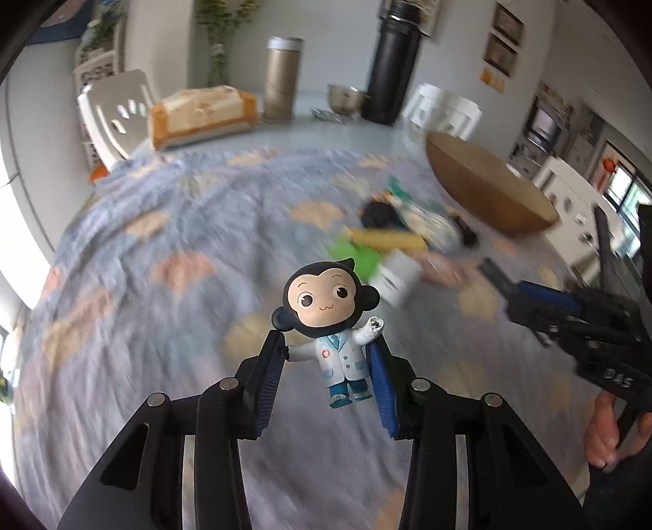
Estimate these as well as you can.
The black thermos seen at (389, 69) sits 46.9 centimeters from the camera.
Measured point to point, the tissue box seen at (200, 116) and the white charger seen at (395, 277) are 39.4 centimeters apart.
Looking at the small metal bowl seen at (346, 98) and the white charger seen at (395, 277), what sits nearer the lens is the white charger.
The actual distance between the monkey figurine seen at (326, 310) and the black thermos seen at (389, 69) is close to 66.5 centimeters.
The camera is separated from the gold canister seen at (281, 78) by 38.2 centimeters.
Comparing pixel (183, 404) with the monkey figurine seen at (326, 310), the object at greater depth is the monkey figurine seen at (326, 310).
Given the tissue box seen at (200, 116) and pixel (350, 425), the farther one from the lens is the tissue box seen at (200, 116).
